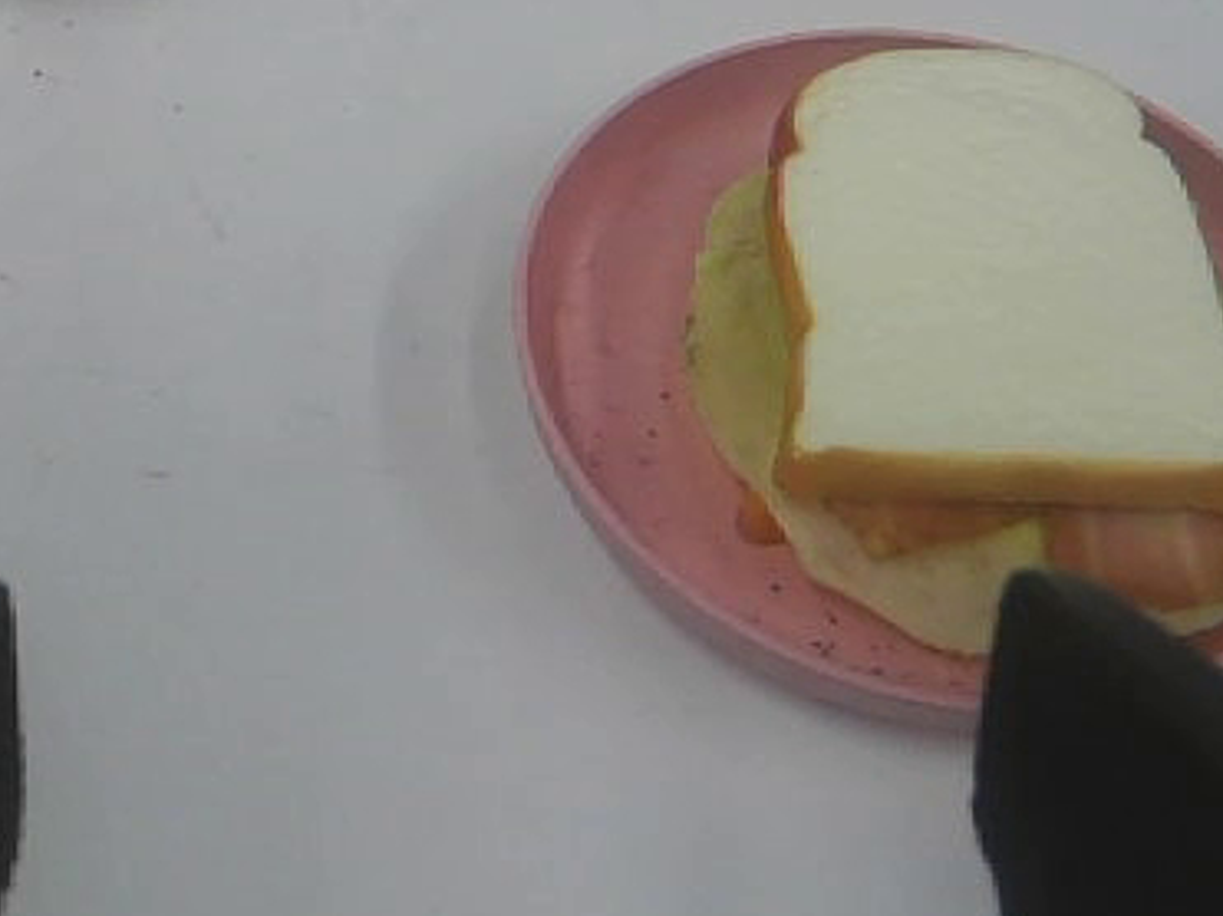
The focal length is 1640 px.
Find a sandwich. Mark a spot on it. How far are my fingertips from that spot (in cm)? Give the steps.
Where the fingertips would meet: at (502, 695), depth ≈ 12.0 cm
Sandwich: at (974, 364), depth ≈ 37.5 cm
Ahead = object depth - fingertip depth = 37.5 - 12.0 = 25.5 cm
Right of the fingertips ≈ 10.8 cm
Down from the fingertips ≈ -1.0 cm
Distance = √(ahead² + right² + down²) = √(25.5² + 10.8² + (-1.0)²) = 27.7 cm
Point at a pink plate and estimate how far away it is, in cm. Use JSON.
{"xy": [621, 209], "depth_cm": 45.5}
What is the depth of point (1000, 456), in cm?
36.2
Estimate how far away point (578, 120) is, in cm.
49.9
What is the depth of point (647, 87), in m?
0.467
